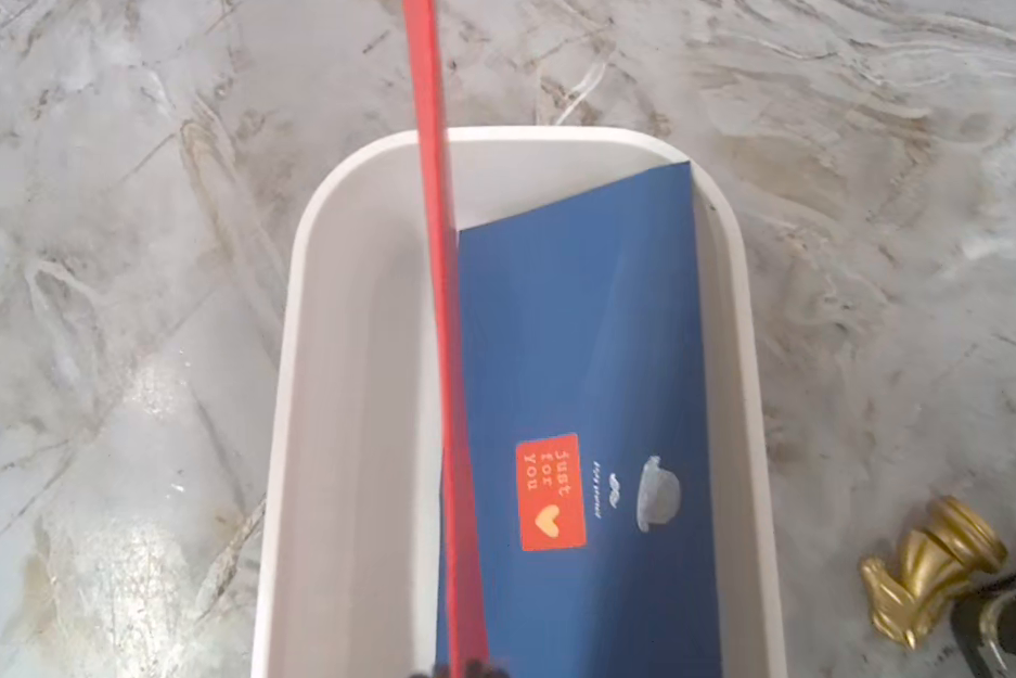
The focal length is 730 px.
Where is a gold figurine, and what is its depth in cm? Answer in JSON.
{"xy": [948, 546], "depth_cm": 26.9}
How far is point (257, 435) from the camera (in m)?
0.318
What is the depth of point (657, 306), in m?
0.256
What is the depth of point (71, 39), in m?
0.387
